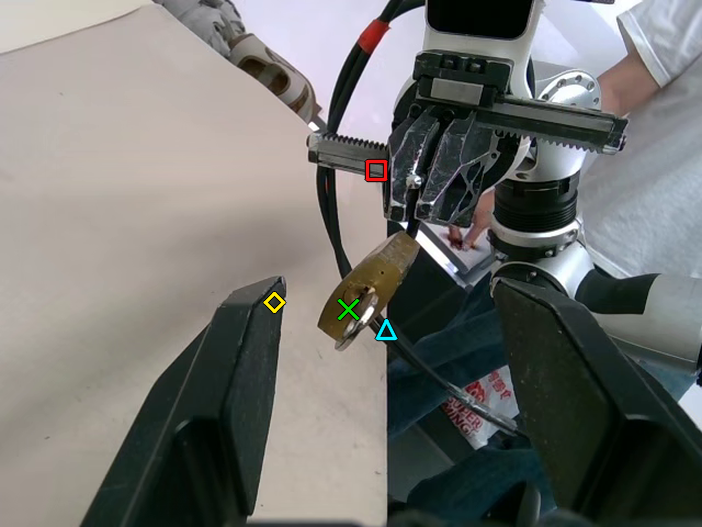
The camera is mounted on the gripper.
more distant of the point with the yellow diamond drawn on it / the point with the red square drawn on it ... The point with the red square drawn on it.
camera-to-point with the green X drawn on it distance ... 109 millimetres.
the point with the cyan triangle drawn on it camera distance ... 285 millimetres.
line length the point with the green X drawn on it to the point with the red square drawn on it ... 75 millimetres.
